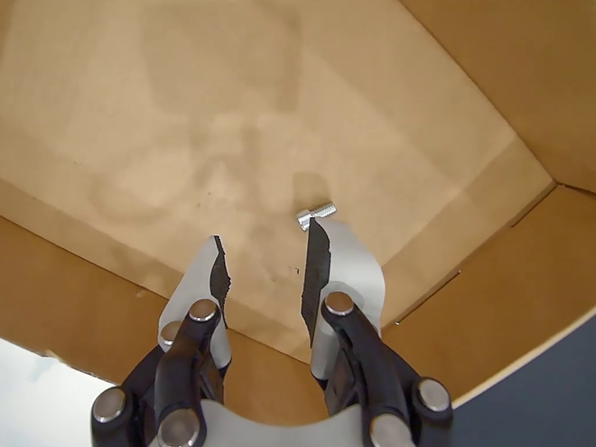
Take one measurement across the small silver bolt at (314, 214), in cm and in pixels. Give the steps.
True size ≈ 2.1 cm
Endpoints: (299, 224), (332, 203)
Size in the image = √((332 − 299)² + (224 − 203)²) = 39 px
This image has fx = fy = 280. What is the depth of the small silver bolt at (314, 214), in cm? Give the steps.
Distance = focal length × true size ÷ size in the image = 280 × 2.1 ÷ 39 = 15.1 cm
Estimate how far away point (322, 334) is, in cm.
8.3
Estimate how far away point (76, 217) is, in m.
0.156
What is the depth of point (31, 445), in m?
0.306
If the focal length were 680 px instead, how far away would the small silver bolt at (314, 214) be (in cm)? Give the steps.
Distance = focal length × true size ÷ size in the image = 680 × 2.1 ÷ 39 = 36.6 cm
